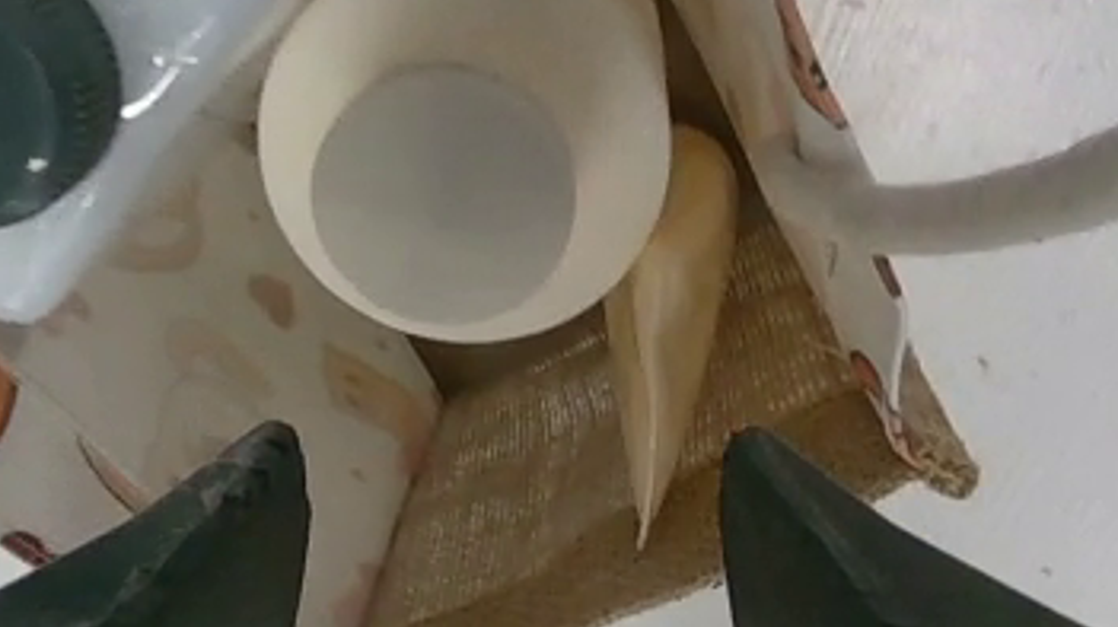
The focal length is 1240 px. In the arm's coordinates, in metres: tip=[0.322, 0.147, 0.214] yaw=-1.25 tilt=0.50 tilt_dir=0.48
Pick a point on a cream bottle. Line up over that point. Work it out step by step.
Cream bottle: at (457, 157)
Going straight down, the gripper lands at: (538, 301)
Offset right in the picture: about -0.013 m
Offset up in the picture: about 0.022 m
Picture right, in the arm's axes = (cos(yaw), sin(yaw)) = (cos(-1.25), sin(-1.25)) = (0.315, -0.949)
Picture up, in the arm's axes = (-sin(yaw), cos(yaw)) = (0.949, 0.315)
Move = offset right * picture right + offset up * picture up = -0.013 * (0.315, -0.949) + 0.022 * (0.949, 0.315) = (0.017, 0.019) m
Goal = tip + move = (0.322, 0.147) + (0.017, 0.019) = (0.339, 0.166) m
Length of the move = sqrt(0.017^2 + 0.019^2) = 0.025 m
Already lined up (within 0.02 m)? 0.025 >= 0.02, so no
